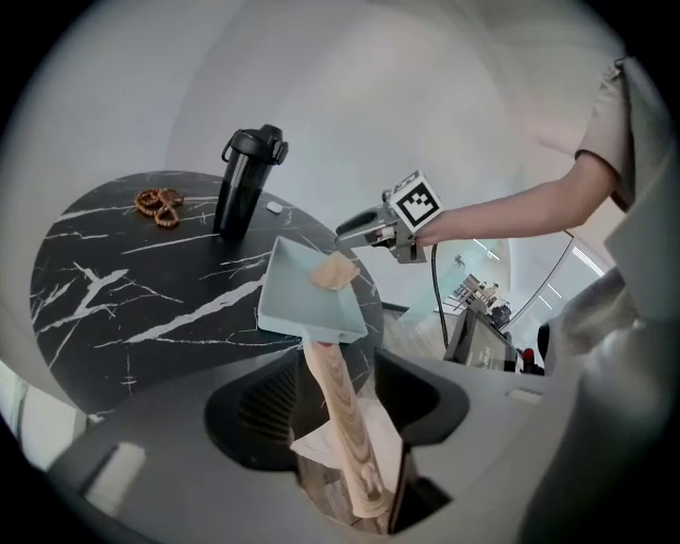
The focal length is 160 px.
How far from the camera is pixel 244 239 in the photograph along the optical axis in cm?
30.5

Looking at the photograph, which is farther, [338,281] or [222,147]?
[222,147]

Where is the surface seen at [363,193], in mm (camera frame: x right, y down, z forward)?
(150, -482, 944)

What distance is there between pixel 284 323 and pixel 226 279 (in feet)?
0.38

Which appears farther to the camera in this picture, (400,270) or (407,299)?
(407,299)

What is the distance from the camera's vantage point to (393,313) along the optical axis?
6.357 feet

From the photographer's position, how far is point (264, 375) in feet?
0.22

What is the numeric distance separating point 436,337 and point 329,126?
260.8cm

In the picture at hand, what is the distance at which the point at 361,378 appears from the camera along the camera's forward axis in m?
0.20

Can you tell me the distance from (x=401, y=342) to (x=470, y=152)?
1846 mm

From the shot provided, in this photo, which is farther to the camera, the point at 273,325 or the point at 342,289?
the point at 342,289

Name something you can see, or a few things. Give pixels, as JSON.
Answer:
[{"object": "brown bead string", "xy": [158, 204]}]

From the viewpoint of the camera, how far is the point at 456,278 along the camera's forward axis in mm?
1586

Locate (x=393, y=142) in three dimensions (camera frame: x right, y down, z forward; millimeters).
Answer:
(317, -756, 774)

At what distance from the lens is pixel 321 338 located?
0.20m

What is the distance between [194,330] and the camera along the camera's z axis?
0.13 meters

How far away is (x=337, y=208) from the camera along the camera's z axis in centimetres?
96.6

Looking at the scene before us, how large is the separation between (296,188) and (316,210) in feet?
0.58
